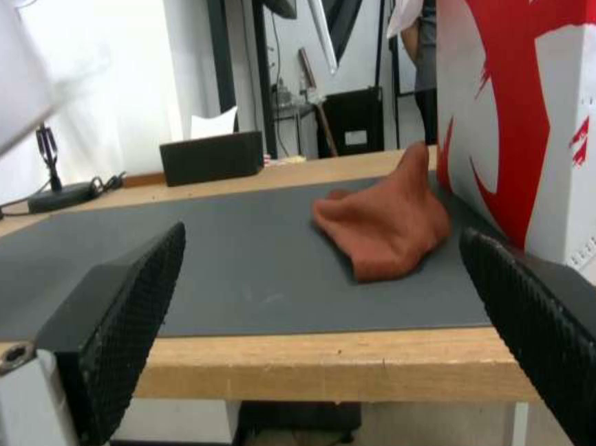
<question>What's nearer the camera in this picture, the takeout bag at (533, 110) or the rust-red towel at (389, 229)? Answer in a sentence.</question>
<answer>I'd say the takeout bag.</answer>
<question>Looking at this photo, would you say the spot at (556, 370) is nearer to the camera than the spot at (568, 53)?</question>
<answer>yep</answer>
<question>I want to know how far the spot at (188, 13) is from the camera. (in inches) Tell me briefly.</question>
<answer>Somewhere near 37.3 inches.</answer>
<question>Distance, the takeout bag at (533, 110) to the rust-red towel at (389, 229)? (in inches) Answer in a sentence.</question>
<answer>That's roughly 5.0 inches.</answer>
